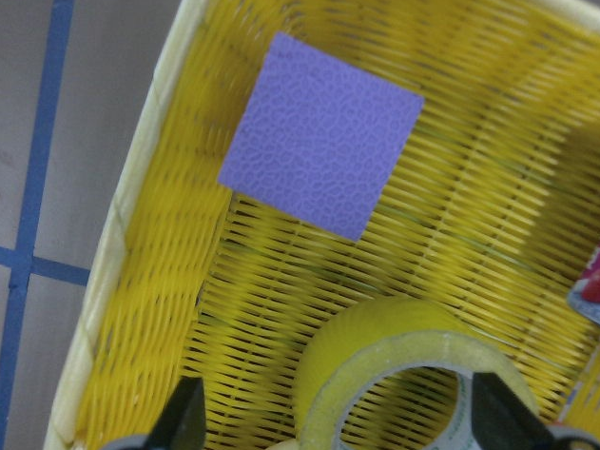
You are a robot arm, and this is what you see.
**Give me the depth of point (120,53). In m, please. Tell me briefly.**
It's 0.221m away.

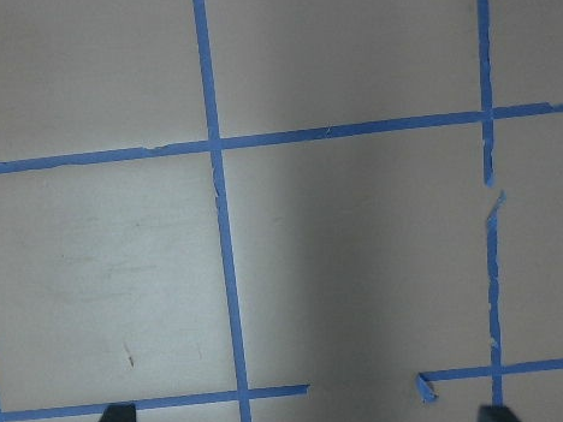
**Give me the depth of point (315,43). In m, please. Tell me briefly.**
It's 0.487m away.

